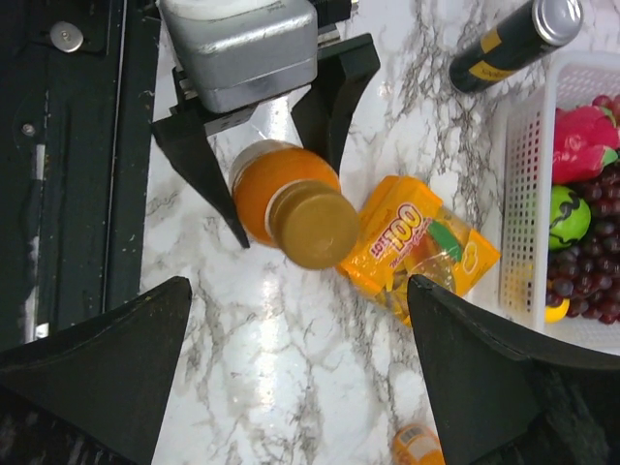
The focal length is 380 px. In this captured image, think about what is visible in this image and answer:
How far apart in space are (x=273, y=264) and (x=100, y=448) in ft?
1.175

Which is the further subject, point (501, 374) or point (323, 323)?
point (323, 323)

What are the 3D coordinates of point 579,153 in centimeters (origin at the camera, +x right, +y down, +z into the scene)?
(30.8, -9.3, 43.3)

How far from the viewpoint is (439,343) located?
0.111m

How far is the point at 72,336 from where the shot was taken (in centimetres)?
8.9

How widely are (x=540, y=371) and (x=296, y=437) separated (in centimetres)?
46.0

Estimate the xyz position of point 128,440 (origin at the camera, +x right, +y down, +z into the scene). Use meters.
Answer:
(-0.049, 0.054, 0.099)

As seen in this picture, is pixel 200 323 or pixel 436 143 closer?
pixel 200 323

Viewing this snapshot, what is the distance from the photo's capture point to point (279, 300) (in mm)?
448

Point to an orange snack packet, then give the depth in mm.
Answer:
(418, 247), 408 mm

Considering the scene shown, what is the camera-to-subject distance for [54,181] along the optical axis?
1.268 feet

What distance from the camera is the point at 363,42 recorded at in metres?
0.181

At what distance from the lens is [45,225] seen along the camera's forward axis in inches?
15.19

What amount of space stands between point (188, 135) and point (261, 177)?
0.052 metres

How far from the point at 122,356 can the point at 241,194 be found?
0.129 m

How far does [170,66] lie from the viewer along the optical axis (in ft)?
1.351

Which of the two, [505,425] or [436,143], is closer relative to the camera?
[505,425]

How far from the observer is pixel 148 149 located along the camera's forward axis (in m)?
0.411
